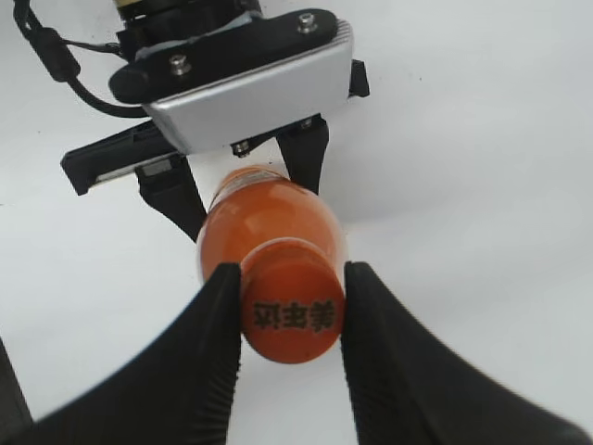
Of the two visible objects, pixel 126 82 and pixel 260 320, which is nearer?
pixel 260 320

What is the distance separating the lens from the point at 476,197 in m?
0.38

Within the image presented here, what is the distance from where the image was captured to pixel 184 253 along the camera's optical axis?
1.141 feet

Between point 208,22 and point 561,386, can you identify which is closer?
point 208,22

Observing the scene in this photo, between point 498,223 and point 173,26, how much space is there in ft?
1.01

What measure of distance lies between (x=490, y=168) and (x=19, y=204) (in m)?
0.36

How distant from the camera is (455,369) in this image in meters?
0.07

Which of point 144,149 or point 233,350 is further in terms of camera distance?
point 144,149

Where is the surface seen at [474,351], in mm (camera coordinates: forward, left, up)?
(391, -151, -125)

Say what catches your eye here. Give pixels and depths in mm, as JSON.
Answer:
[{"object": "cap", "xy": [291, 313], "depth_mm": 119}]

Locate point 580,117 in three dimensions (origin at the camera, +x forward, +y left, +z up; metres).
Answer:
(0.386, -0.237, 0.074)

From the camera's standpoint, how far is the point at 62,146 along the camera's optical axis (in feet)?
1.08

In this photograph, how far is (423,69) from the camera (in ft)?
1.20

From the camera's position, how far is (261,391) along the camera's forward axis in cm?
36.7

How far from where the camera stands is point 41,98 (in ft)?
1.06

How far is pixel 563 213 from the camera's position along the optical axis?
392mm

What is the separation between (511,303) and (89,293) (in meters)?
0.34

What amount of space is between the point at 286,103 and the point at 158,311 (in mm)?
245
